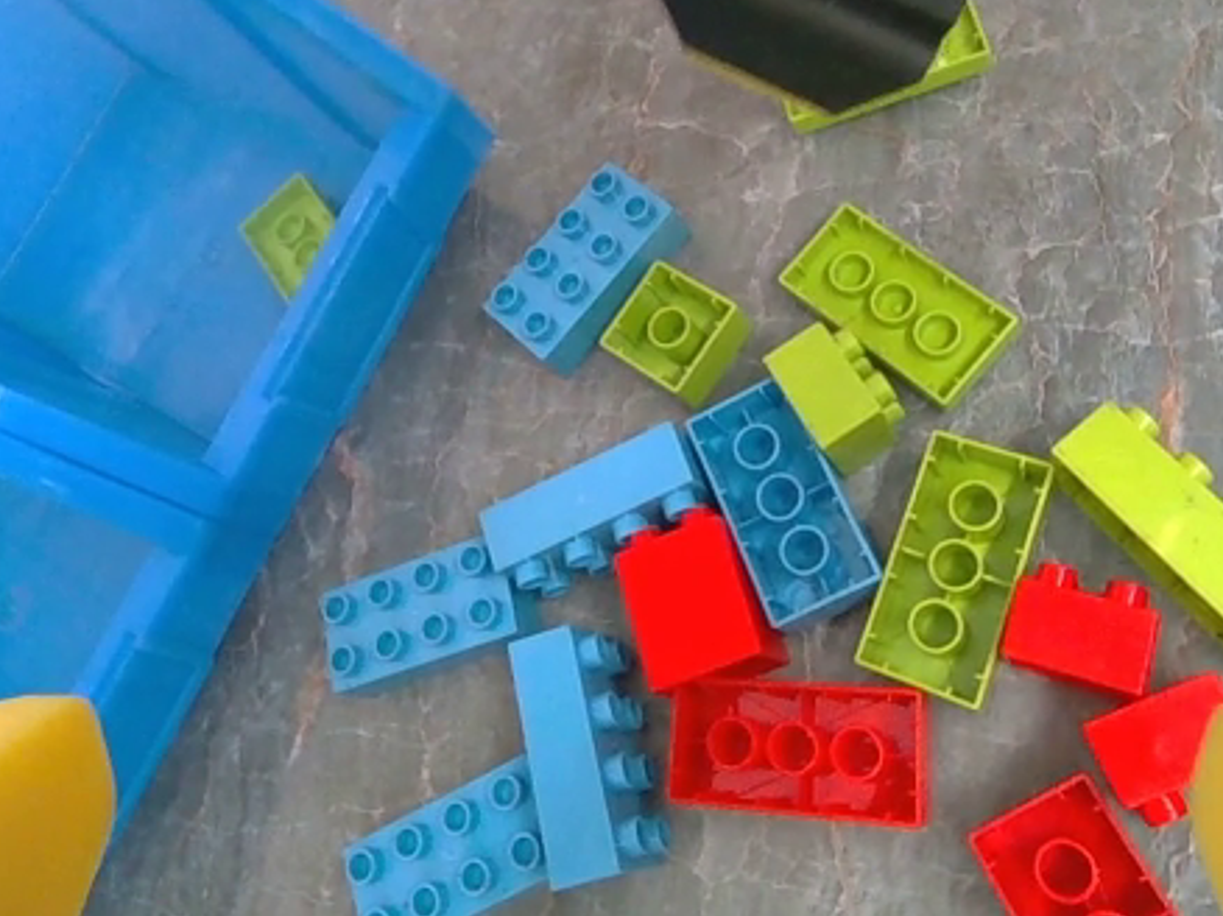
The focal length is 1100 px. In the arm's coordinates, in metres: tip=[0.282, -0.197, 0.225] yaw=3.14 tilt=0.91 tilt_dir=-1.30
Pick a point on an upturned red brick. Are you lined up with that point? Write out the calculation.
Upturned red brick: at (797, 749)
Going straight down, the gripper lands at: (926, 791)
Gap right in the picture ~ -0.031 m
Gap up in the picture ~ 0.010 m
Picture right, in the arm's axes = (cos(yaw), sin(yaw)) = (cos(3.14), sin(3.14)) = (-1.000, 0.002)
Picture up, in the arm's axes = (-sin(yaw), cos(yaw)) = (-0.002, -1.000)
Move = gap right * picture right + gap up * picture up = -0.031 * (-1.000, 0.002) + 0.010 * (-0.002, -1.000) = (0.031, -0.010) m
Target = tip + move = (0.282, -0.197) + (0.031, -0.010) = (0.313, -0.207) m
Length of the move = sqrt(0.031**2 + (-0.010)**2) = 0.033 m
Lined up (within 0.02 m)? 0.033 >= 0.02, so no
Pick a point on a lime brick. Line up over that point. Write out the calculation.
Lime brick: at (291, 230)
Going straight down, the gripper lands at: (926, 791)
Gap right in the picture ~ -0.211 m
Gap up in the picture ~ 0.197 m
Picture right, in the arm's axes = (cos(yaw), sin(yaw)) = (cos(3.14), sin(3.14)) = (-1.000, 0.002)
Picture up, in the arm's axes = (-sin(yaw), cos(yaw)) = (-0.002, -1.000)
Move = gap right * picture right + gap up * picture up = -0.211 * (-1.000, 0.002) + 0.197 * (-0.002, -1.000) = (0.211, -0.197) m
Target = tip + move = (0.282, -0.197) + (0.211, -0.197) = (0.493, -0.394) m
Length of the move = sqrt(0.211**2 + (-0.197)**2) = 0.289 m
Already lined up (within 0.02 m)? 0.289 >= 0.02, so no
